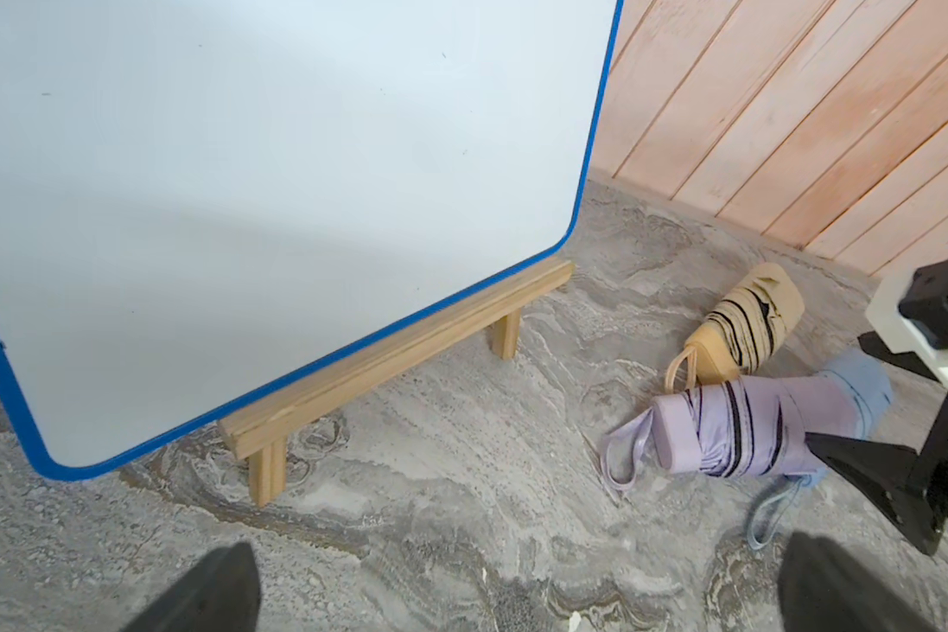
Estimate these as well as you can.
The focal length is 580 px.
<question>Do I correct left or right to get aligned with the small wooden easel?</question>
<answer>Left.</answer>
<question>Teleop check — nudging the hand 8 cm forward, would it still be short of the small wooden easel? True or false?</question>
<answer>True.</answer>
